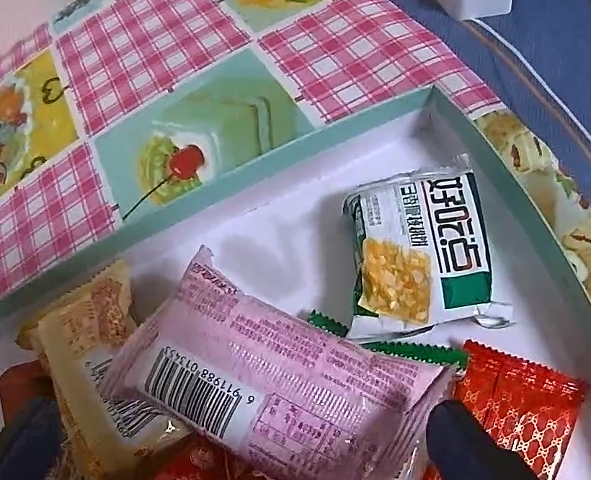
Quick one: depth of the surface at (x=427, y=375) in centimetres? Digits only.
13.2
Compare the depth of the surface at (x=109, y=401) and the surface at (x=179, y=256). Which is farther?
surface at (x=179, y=256)
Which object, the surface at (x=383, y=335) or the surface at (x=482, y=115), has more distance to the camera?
surface at (x=482, y=115)
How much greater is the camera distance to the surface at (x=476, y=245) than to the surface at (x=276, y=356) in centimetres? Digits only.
3.2
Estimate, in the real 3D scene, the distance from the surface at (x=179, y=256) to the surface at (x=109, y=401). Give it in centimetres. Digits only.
8.2
